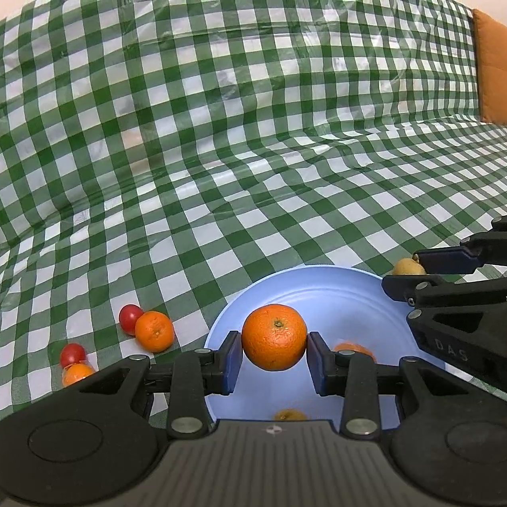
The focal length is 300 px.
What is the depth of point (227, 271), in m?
0.325
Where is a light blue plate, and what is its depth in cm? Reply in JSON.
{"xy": [347, 295], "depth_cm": 28.5}
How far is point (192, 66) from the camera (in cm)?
40.8
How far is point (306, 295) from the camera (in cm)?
28.8
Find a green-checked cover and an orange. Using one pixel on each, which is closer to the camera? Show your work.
Green-checked cover: pixel (284, 159), depth ≈ 48.2 cm
Orange: pixel (274, 337), depth ≈ 14.4 cm
Depths: 14.4 < 48.2
Closer to the camera: orange
